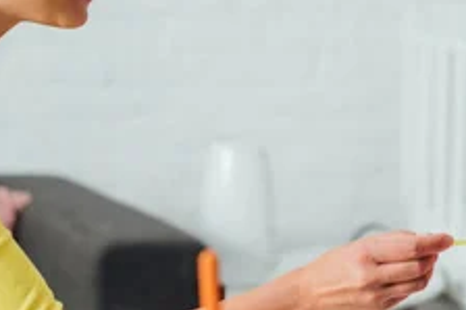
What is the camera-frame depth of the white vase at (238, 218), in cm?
342.4
